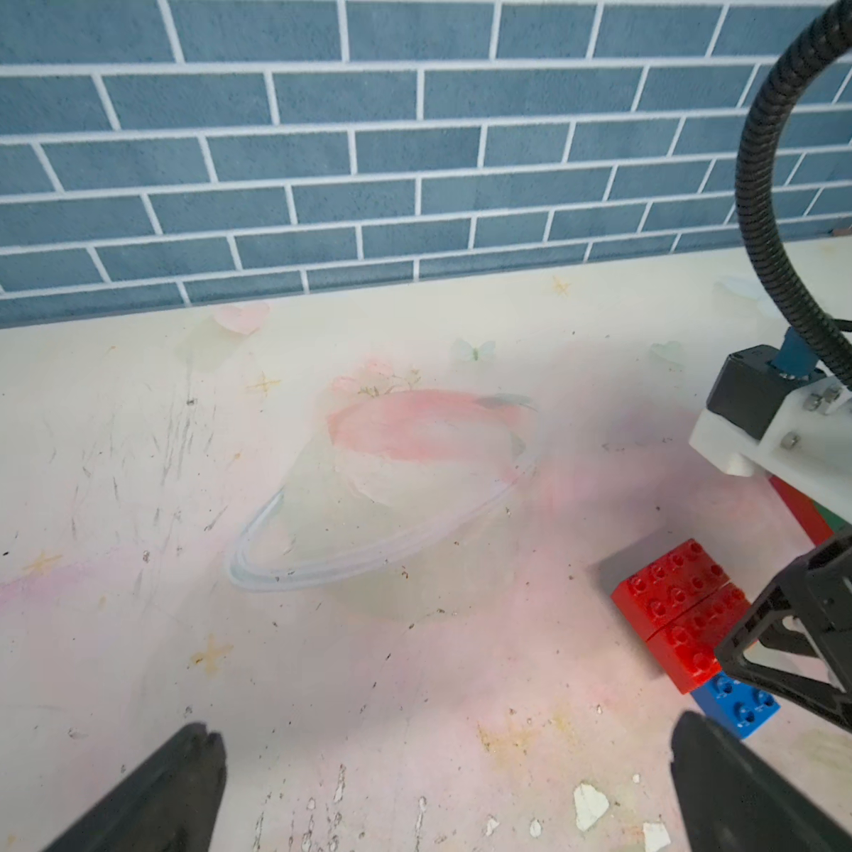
Q1. how far away is the light blue brick near column 449, row 146 from the small blue brick near column 738, row 705
A1. ~18.2 inches

Q2. How far does the long red studded plastic brick near column 681, row 578 extend at its longest?
A2. ~2.6 inches

Q3. Compare the depth of the small blue brick near column 738, row 705 and the light blue brick near column 449, row 146. Which is farther?
A3. The light blue brick

